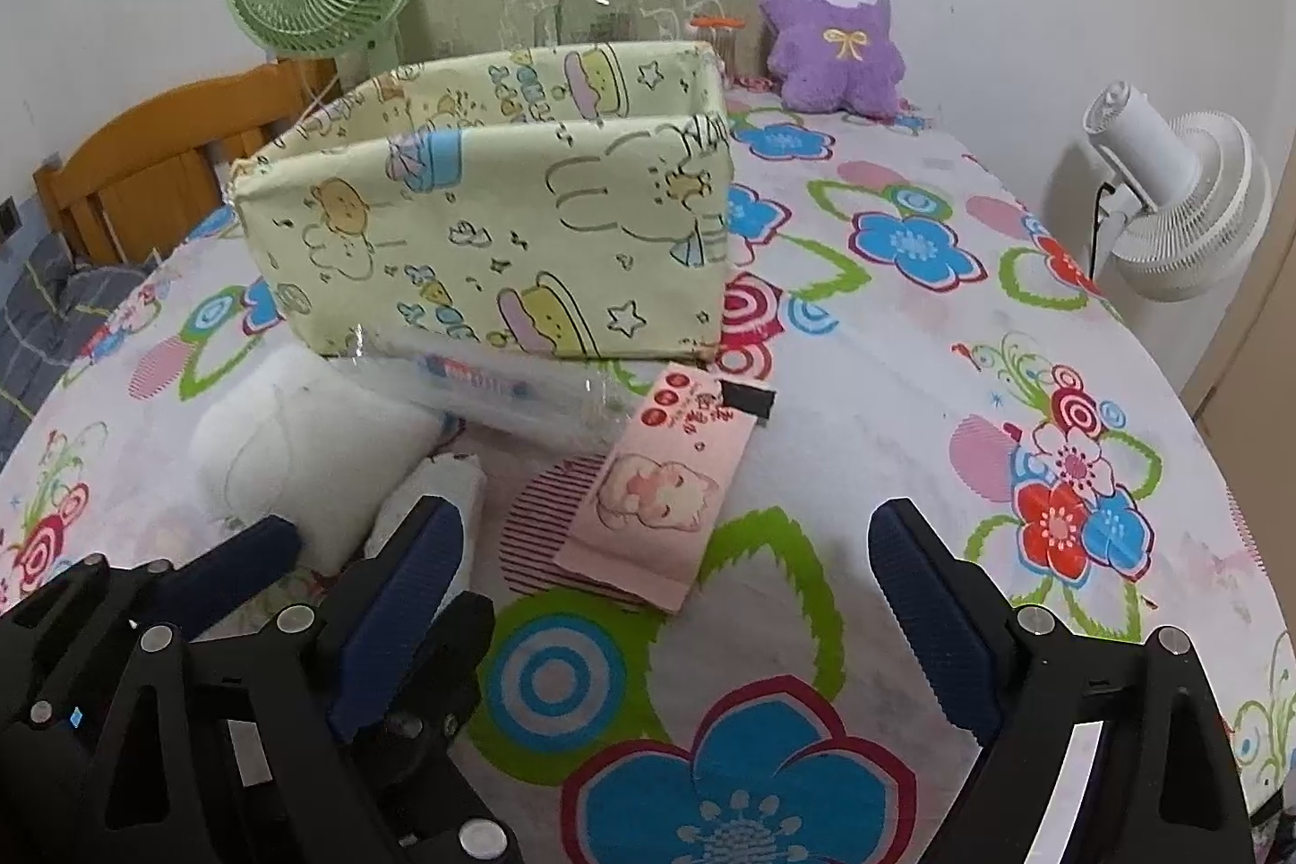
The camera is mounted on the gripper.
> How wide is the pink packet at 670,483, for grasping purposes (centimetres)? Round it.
Around 4 cm across.
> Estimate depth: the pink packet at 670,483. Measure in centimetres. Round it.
16 cm.
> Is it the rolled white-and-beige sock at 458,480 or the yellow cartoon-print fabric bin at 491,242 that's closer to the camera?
That would be the rolled white-and-beige sock.
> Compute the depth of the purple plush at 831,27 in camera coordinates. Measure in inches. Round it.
Somewhere near 17 in.
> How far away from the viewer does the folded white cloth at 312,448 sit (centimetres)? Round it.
Roughly 15 cm.
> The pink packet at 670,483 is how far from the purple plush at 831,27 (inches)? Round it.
It's about 18 in.
